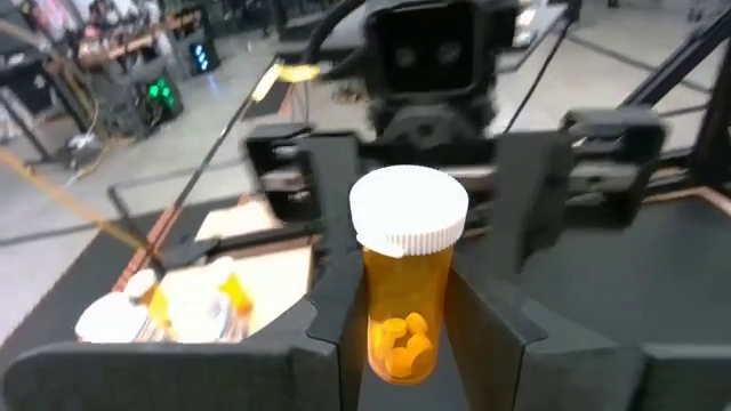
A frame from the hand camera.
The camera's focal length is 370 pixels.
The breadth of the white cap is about 2.5 cm.
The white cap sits 7.8 cm from the camera.
